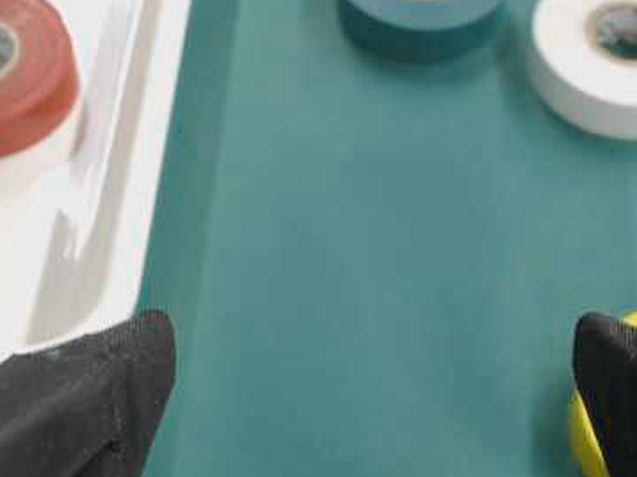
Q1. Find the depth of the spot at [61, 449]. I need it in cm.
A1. Looks like 12.0 cm.

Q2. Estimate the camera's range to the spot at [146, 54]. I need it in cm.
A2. Around 41.5 cm.

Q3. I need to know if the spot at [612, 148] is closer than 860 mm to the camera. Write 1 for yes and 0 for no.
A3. 1

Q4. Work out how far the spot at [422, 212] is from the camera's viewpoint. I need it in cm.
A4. Somewhere near 41.3 cm.

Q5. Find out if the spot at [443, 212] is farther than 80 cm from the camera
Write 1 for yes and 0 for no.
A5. 0

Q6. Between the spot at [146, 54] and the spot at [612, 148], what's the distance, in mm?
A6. I get 178 mm.

